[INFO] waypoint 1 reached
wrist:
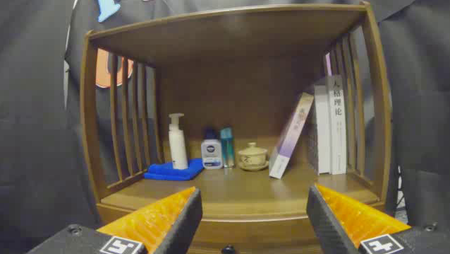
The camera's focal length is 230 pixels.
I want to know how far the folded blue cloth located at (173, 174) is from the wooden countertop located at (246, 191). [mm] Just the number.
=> 211
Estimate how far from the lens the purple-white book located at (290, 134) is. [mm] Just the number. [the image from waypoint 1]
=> 514
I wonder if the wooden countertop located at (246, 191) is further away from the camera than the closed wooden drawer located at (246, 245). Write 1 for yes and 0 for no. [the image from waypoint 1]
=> 1
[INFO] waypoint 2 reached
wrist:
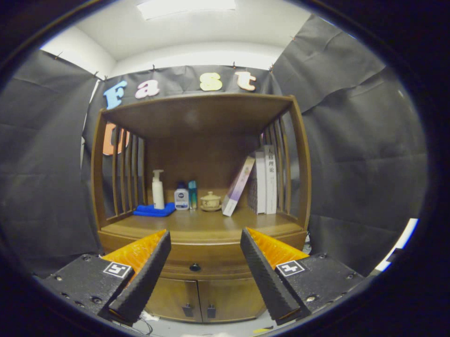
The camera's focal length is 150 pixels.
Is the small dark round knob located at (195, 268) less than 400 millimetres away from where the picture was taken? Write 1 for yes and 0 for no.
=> 1
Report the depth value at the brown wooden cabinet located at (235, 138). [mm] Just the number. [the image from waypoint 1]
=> 691
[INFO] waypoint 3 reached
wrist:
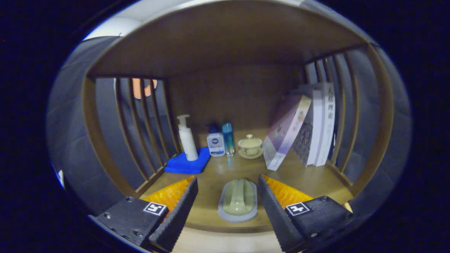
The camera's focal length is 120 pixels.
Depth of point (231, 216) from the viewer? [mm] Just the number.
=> 155
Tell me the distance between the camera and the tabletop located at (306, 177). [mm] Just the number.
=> 239
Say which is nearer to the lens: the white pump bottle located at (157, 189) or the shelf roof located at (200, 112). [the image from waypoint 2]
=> shelf roof
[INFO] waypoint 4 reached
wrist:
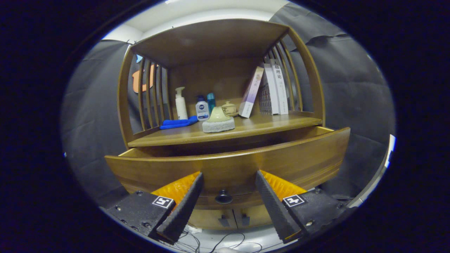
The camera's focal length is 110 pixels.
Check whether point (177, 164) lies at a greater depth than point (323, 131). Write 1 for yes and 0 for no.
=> 0
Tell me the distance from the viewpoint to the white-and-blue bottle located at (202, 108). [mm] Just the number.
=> 511
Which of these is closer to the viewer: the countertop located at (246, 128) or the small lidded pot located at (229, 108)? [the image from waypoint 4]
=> countertop
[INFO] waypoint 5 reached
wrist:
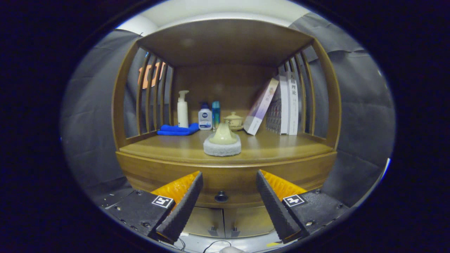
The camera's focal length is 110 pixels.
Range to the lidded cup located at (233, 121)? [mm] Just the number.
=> 439
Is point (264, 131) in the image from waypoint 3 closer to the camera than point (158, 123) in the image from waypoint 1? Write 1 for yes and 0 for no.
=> 1
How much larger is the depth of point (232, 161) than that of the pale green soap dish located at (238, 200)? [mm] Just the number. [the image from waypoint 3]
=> 226
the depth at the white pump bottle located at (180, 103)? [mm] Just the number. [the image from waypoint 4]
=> 466
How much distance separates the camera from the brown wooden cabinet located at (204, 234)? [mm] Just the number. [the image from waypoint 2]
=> 335
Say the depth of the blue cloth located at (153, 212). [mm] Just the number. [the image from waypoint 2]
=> 477
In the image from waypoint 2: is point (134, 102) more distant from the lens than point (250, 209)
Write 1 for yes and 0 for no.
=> 1
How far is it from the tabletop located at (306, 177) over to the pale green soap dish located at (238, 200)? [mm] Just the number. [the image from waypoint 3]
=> 199
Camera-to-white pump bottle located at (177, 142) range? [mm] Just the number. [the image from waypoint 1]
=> 639
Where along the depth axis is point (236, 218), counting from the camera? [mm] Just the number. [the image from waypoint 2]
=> 475
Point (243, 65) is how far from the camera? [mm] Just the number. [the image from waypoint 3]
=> 376
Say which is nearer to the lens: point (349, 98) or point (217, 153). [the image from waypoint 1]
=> point (349, 98)
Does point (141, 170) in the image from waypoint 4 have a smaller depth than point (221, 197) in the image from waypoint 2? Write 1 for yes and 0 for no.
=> 1
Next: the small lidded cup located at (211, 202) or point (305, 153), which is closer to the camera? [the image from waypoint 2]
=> point (305, 153)
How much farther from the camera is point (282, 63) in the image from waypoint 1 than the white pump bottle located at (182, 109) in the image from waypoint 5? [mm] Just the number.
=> 212
